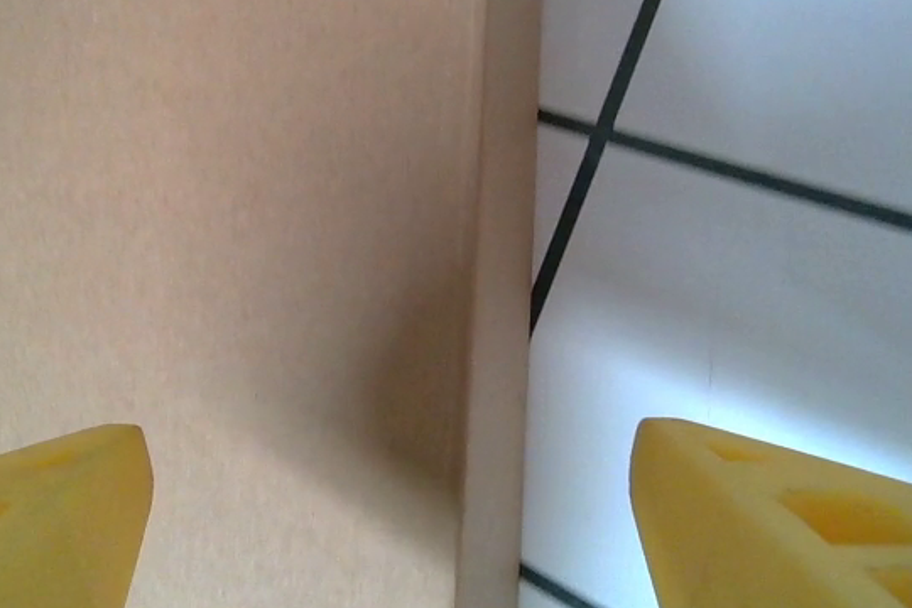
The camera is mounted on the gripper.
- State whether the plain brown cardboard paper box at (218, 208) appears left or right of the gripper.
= left
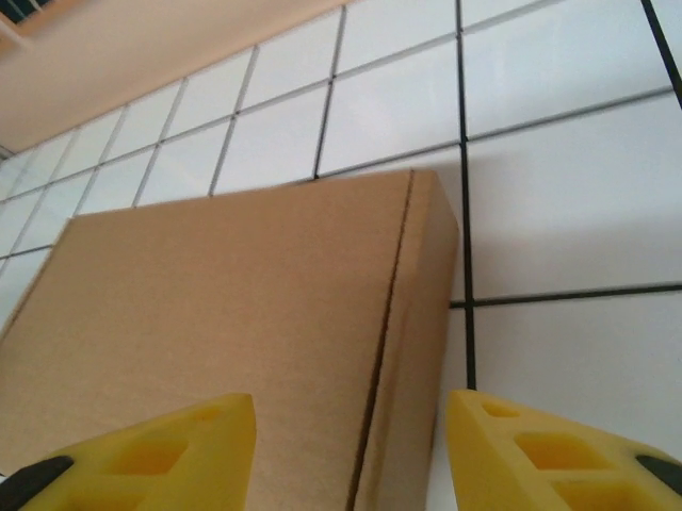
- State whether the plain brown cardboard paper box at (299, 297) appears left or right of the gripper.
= left
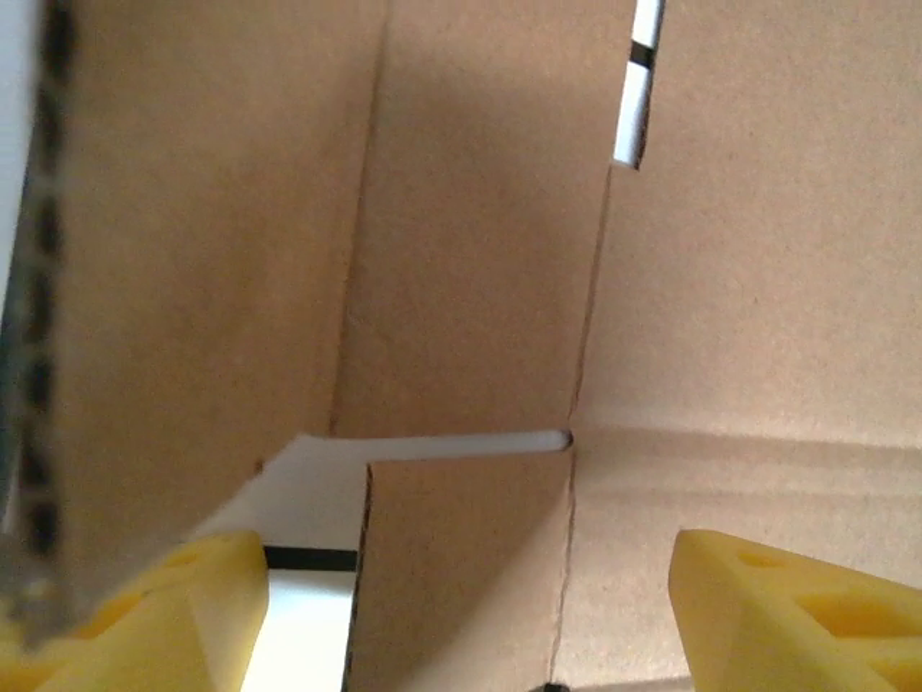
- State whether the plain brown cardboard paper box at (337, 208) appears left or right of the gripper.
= left
